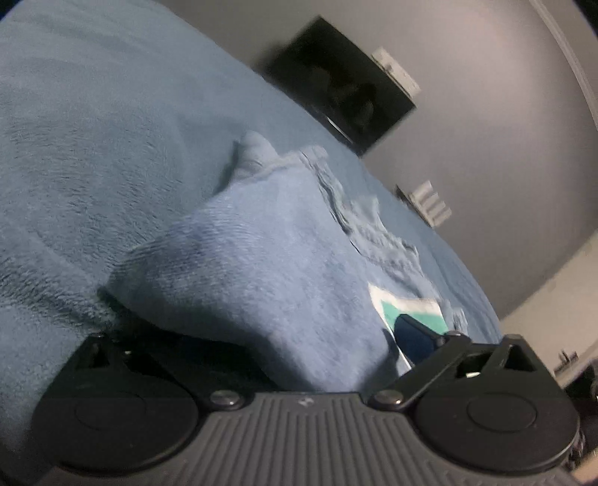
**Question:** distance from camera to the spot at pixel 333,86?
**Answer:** 1.34 m.

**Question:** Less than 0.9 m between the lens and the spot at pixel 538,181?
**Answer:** No.

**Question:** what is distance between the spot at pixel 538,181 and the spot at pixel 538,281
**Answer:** 1.13 m.

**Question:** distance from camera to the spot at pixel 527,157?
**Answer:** 1.56 m.

